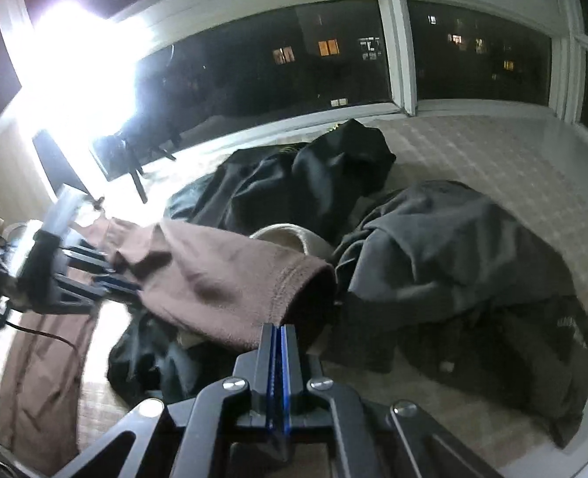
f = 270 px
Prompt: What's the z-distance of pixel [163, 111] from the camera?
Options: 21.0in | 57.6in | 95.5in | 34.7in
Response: 21.0in

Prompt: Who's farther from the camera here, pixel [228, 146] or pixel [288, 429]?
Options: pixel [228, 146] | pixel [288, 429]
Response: pixel [228, 146]

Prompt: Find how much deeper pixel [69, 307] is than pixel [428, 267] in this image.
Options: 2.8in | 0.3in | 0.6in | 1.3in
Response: 2.8in

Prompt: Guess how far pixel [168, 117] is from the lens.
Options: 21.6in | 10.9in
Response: 21.6in

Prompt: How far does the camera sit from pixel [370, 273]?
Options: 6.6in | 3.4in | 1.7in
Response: 6.6in

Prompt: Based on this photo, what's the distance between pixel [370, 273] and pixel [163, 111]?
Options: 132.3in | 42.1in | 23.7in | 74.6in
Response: 23.7in

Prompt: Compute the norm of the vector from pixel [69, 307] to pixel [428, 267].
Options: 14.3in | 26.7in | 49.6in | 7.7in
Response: 14.3in

